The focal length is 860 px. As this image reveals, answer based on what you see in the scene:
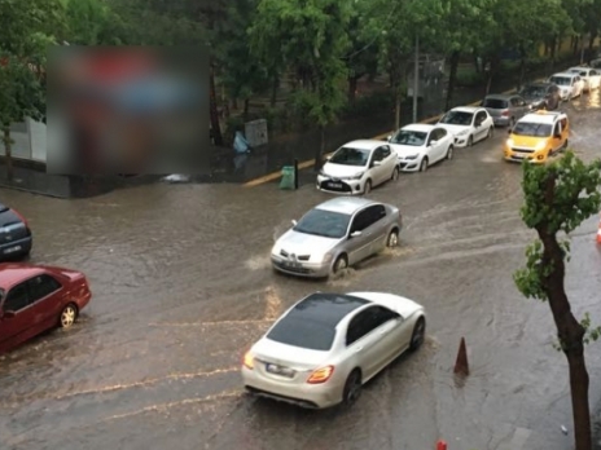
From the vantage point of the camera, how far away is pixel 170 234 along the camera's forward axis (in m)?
21.7

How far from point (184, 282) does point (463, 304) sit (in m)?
5.77

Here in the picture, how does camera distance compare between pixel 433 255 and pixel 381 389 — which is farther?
pixel 433 255

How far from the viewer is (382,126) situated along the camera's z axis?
123 feet

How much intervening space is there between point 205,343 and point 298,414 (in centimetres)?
302

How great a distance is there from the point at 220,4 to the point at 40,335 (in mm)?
16671

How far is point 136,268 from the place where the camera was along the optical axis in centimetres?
1914

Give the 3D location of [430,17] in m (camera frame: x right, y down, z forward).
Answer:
(4.68, -7.47, 31.09)

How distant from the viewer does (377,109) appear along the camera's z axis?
39615mm

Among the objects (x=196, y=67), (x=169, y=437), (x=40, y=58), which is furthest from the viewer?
(x=196, y=67)

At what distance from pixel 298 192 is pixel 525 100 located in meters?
20.0

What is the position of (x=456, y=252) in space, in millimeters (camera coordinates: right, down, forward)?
(3634, 650, 20011)

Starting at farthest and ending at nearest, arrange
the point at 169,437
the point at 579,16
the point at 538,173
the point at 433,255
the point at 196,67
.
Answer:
the point at 579,16 > the point at 196,67 > the point at 433,255 > the point at 169,437 > the point at 538,173

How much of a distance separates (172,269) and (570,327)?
11.0 metres

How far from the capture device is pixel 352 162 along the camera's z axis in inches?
1024

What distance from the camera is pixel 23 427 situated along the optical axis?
12.1 m

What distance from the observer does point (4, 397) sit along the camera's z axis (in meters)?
13.0

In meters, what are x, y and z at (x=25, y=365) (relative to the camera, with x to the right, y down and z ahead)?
(-4.55, 2.33, 14.21)

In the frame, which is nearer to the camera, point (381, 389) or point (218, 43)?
point (381, 389)

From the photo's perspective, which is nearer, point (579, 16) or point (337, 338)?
point (337, 338)

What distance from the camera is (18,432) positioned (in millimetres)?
11905

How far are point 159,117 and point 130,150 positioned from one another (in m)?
1.35

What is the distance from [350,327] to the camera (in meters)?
12.8
